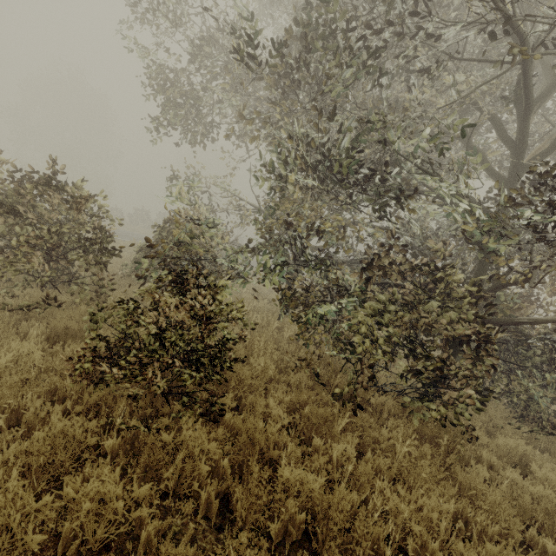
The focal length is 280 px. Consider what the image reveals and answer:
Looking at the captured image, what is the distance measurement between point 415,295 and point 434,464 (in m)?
2.65

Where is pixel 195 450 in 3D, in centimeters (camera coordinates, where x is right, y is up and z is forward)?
(-90, -186, 301)

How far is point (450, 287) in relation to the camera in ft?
16.2

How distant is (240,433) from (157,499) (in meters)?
1.24

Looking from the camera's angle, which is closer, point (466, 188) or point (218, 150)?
point (466, 188)

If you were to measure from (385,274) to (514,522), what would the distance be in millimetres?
3745

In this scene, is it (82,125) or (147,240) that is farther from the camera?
(82,125)

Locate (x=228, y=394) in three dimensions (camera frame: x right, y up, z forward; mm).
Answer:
(-792, -1885, 4484)

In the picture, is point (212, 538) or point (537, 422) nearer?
point (212, 538)

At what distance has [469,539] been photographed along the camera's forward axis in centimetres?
360

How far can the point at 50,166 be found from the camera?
5.43 meters

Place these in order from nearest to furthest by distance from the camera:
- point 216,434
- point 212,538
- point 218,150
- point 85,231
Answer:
point 212,538 → point 216,434 → point 85,231 → point 218,150

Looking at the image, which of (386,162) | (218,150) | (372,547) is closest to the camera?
(372,547)

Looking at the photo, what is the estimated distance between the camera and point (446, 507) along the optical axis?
3.19 metres

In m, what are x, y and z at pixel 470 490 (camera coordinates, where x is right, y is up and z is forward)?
(2.77, -3.06, 4.00)

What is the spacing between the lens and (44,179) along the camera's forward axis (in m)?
5.20

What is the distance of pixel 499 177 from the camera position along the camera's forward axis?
558 cm

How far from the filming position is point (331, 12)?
13.4 ft

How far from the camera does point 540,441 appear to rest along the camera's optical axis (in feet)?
20.2

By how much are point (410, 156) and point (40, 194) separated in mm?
7369

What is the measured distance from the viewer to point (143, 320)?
12.0 feet
